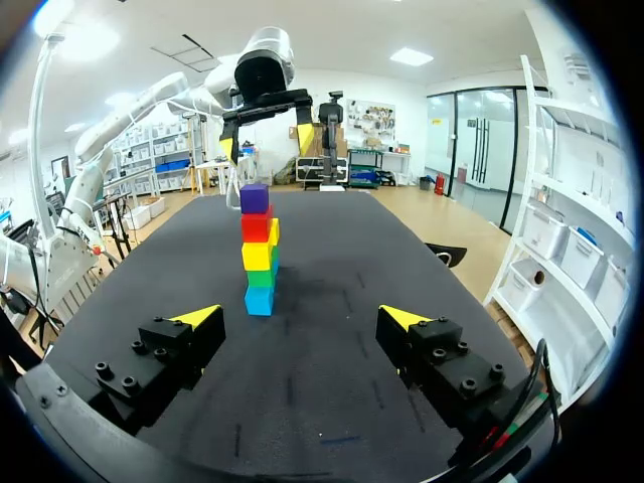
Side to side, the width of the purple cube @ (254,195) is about 3.1 cm.
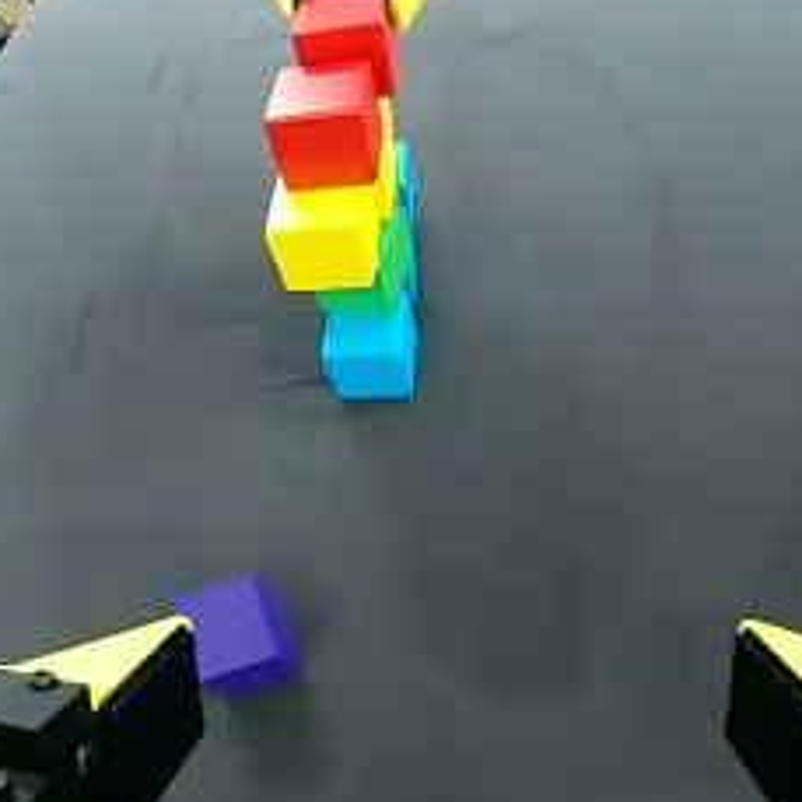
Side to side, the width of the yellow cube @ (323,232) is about 3.6 cm.
